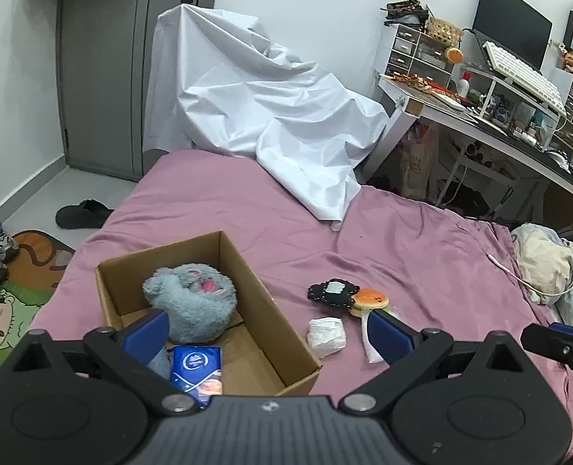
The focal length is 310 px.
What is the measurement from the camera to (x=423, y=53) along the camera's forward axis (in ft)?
2.51

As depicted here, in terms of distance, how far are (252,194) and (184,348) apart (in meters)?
0.34

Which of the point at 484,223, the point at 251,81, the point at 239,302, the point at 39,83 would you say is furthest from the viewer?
the point at 39,83

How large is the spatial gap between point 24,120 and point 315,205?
1313 millimetres

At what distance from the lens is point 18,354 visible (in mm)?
61

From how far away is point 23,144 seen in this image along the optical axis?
0.96 meters

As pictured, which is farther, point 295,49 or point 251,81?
point 295,49

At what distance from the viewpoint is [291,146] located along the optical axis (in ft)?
2.39

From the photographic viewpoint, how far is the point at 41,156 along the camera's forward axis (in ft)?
3.65

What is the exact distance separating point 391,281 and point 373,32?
85.2 centimetres

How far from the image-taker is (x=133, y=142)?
1213 mm

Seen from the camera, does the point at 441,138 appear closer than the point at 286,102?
No

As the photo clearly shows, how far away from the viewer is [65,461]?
3.3 cm

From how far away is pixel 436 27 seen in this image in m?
0.71

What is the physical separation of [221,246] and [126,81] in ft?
3.63

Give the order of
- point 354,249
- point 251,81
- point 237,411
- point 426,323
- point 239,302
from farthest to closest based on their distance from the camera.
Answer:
point 251,81
point 354,249
point 426,323
point 239,302
point 237,411

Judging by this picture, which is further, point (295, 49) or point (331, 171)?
point (295, 49)

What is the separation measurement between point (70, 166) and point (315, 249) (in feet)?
4.83

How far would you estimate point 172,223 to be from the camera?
0.48 metres

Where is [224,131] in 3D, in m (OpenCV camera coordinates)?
(-0.140, -0.233, 0.677)

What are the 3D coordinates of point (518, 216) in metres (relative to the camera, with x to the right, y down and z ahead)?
(1.120, -0.080, 1.188)

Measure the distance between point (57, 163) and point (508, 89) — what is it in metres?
1.95

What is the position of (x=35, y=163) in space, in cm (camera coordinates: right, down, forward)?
(-117.2, -33.3, 108.2)
